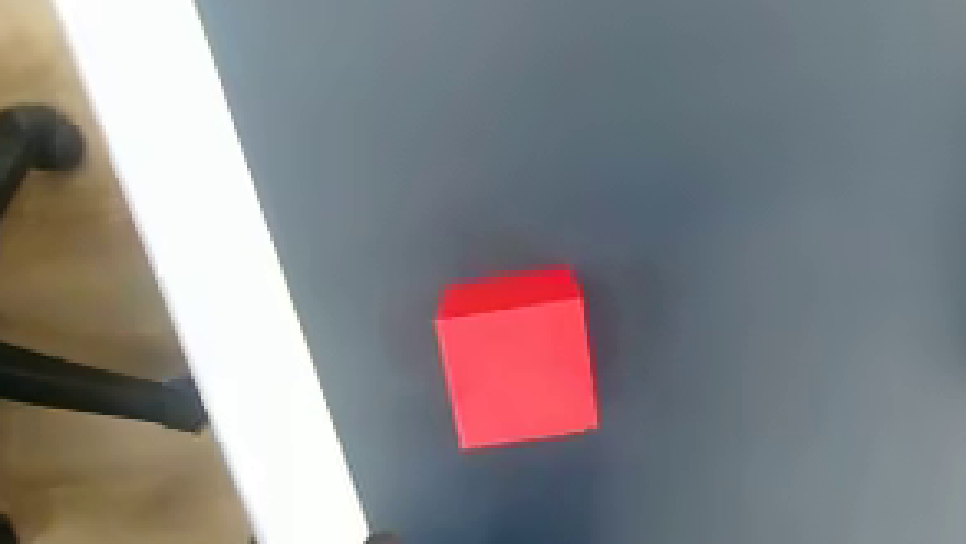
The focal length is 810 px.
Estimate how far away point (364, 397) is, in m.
0.21
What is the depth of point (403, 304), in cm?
20.3
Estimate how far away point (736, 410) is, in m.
0.21
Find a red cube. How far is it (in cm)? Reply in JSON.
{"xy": [512, 337], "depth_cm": 17.6}
